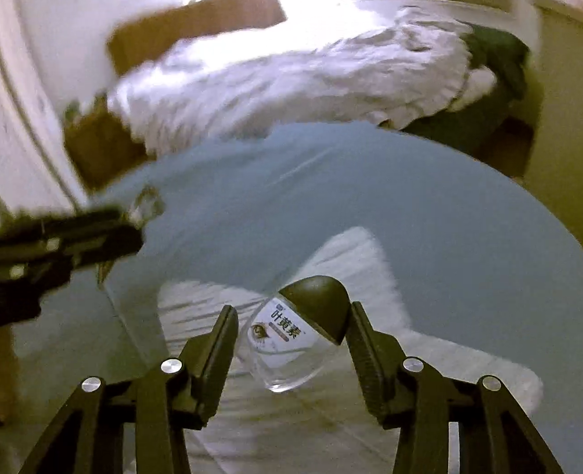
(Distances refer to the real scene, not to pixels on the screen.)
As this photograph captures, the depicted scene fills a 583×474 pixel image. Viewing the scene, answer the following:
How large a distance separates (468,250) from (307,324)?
0.119 metres

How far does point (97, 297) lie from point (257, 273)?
138 millimetres

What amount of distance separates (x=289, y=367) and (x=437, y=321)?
83mm

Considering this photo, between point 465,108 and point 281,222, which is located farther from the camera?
point 465,108

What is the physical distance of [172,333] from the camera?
153 mm

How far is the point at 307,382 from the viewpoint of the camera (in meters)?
0.120

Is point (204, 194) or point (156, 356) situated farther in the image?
point (204, 194)

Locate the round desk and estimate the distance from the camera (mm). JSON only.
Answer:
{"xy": [443, 225], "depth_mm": 167}

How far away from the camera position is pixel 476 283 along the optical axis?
135 mm

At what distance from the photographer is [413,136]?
0.240 m

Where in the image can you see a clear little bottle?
(297,335)

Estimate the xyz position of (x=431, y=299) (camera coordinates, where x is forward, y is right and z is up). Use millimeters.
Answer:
(137, 77, -34)

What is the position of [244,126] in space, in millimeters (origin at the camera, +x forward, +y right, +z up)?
(495, -88, 211)

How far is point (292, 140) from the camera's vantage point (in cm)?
27.2

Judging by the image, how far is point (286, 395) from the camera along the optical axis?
0.117 meters

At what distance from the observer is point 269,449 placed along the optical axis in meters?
0.098

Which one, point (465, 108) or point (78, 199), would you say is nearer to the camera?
point (465, 108)

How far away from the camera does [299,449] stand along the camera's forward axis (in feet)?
0.316

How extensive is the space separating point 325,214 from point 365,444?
0.489ft
